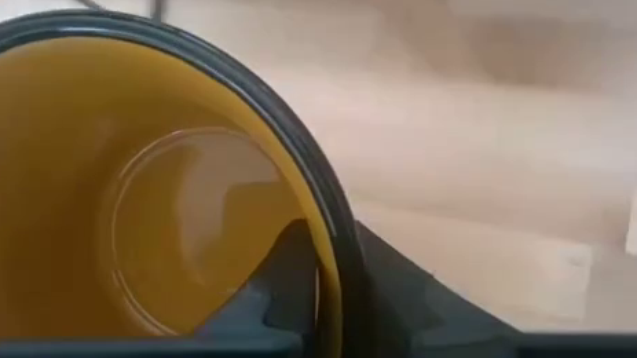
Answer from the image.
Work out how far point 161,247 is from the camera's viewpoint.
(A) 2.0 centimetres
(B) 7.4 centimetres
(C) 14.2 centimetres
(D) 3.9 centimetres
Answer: C
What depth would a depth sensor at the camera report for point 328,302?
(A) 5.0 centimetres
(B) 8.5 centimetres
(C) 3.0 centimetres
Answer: B
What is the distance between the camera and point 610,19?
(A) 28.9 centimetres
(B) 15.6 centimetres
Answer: A
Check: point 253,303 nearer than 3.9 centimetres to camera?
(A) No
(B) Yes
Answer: A
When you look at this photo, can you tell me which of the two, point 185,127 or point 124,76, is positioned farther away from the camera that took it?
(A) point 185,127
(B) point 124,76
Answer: A
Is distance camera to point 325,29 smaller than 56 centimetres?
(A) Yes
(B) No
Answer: A
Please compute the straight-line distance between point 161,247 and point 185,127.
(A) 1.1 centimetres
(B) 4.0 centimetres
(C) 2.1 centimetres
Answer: B
